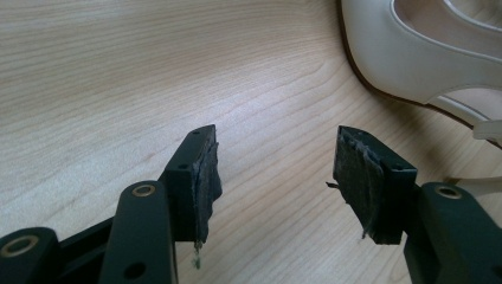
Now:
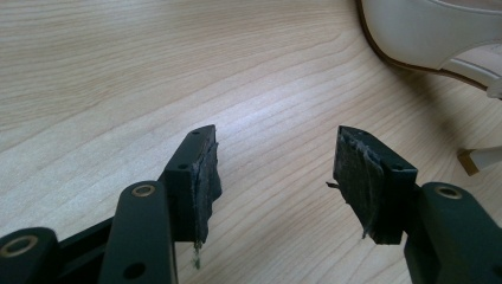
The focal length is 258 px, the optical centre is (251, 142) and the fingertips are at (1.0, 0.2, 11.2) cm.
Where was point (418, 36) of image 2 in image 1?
[404, 70]
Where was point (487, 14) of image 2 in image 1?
[472, 56]
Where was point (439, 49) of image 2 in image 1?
[426, 85]
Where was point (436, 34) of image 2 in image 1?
[422, 71]
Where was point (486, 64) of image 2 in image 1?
[472, 103]
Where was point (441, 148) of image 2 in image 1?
[426, 180]
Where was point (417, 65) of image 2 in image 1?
[403, 98]
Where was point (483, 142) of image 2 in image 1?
[467, 170]
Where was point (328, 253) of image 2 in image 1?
out of view
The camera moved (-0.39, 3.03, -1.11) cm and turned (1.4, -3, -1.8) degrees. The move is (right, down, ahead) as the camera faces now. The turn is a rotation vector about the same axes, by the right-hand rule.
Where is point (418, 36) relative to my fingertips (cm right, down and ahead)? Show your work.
Match in image 1: (404, 70)
Lens distortion: small
With the camera's turn undone = (404, 70) rotated by (-1.4, 3, 1.8) degrees = (424, 80)
Shift in y = 80 - 36 = 44 px
Pixels from centre = 80 - 142 = -62 px
Depth = (focal length * move down - pixels from centre * move ahead) / shift = (258 * 3.03 - (-62) * (-1.11)) / 44 = (781.74 - 68.82) / 44 = 712.92 / 44 = 16.2 cm
Right of the camera ~ 10.6 cm
Down from the camera ~ -6.8 cm
From the fingertips = (right, down, depth) - fingertips = (10.6, -6.8, 16.2) - (1.0, 0.2, 11.2) = (9.6, -7.0, 5.0) cm
Between the fingers? no
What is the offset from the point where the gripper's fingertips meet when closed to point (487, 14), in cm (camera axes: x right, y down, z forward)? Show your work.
Match in image 1: (472, 56)
Lens distortion: small
With the camera's turn undone = (472, 56) rotated by (-1.4, 3, 1.8) degrees = (497, 66)
Shift in y = 66 - 14 = 52 px
Pixels from centre = 66 - 142 = -76 px
Depth = (focal length * move down - pixels from centre * move ahead) / shift = (258 * 3.03 - (-76) * (-1.11)) / 52 = (781.74 - 84.36) / 52 = 697.38 / 52 = 13.4 cm
Right of the camera = (x - centre x) * depth / focal length = (487 - 251) * 13.4 / 258 = 12.3 cm
Down from the camera = (y - centre y) * depth / focal length = (14 - 142) * 13.4 / 258 = -6.6 cm
From the fingertips = (right, down, depth) - fingertips = (12.3, -6.6, 13.4) - (1.0, 0.2, 11.2) = (11.3, -6.8, 2.2) cm
Between the fingers? no
